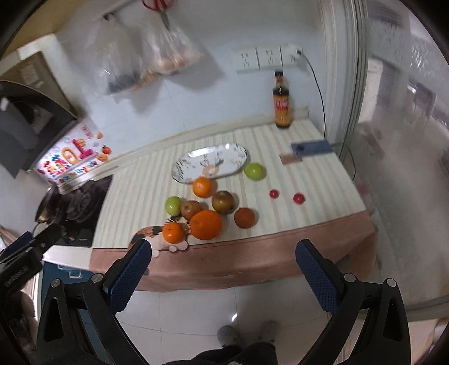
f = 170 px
Question: How long is the oval flowered plate at column 220, row 160, as best you can tell?
Options: 13.4 cm | 28.3 cm | 59.7 cm
Answer: 28.3 cm

